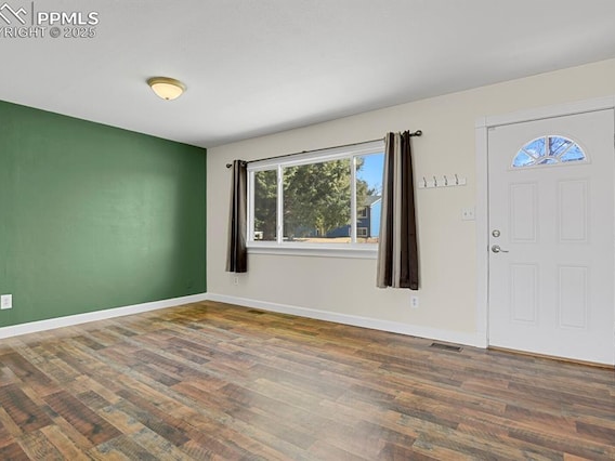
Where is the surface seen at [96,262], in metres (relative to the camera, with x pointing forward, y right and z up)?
(4.35, -2.58, -0.39)

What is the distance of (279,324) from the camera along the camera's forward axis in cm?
413

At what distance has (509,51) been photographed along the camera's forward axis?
8.67 ft

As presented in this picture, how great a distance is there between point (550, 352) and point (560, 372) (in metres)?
0.36

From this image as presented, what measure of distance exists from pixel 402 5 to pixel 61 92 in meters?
3.21

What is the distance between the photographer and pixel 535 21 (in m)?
2.26

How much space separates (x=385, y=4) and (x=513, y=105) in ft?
5.61

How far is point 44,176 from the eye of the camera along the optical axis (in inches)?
154

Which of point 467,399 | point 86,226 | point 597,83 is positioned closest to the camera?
point 467,399

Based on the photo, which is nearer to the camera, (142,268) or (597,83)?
(597,83)

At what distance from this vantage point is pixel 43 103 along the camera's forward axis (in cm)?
370

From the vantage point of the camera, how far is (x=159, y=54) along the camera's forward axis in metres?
2.68

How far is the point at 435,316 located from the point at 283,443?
2.22 m

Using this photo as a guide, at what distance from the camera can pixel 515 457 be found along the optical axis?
5.42ft

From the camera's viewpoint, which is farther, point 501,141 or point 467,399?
point 501,141

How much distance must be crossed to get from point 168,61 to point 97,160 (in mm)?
2216

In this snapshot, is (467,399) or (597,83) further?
(597,83)

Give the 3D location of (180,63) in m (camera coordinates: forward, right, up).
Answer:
(2.83, -1.01, 1.33)

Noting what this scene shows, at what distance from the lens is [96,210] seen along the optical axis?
4367 mm

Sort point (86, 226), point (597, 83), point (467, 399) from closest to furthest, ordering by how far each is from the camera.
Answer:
point (467, 399)
point (597, 83)
point (86, 226)

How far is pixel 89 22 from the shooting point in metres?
2.28

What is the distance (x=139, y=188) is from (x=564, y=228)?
15.8ft

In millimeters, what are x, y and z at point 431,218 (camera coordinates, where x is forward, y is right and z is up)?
(3551, 1245, 126)
